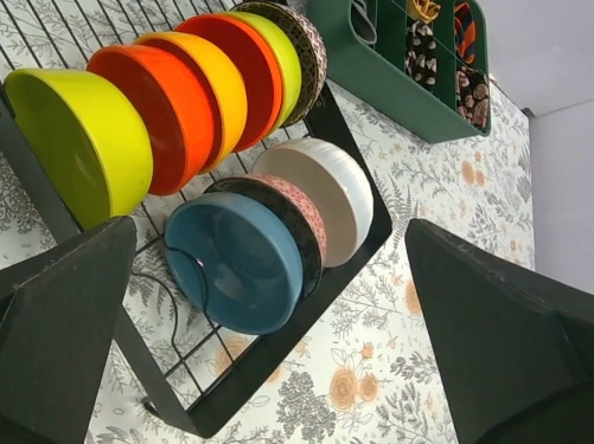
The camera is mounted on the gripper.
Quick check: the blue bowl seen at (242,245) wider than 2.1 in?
yes
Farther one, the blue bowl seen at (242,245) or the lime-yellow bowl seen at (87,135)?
That's the blue bowl.
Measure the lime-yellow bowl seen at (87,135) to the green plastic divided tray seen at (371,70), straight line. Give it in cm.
Around 37.3 cm, point to point.
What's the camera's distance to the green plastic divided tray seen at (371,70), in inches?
Close to 21.1 in.
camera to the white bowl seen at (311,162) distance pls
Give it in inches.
Maybe 14.6 in.
